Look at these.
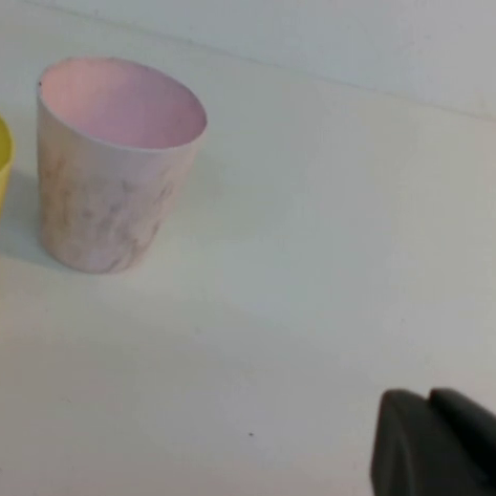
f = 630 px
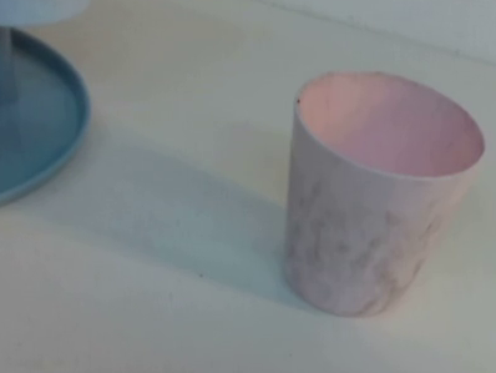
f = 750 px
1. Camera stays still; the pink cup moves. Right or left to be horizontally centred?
Left.
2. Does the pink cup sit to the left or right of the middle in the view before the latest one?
Left.
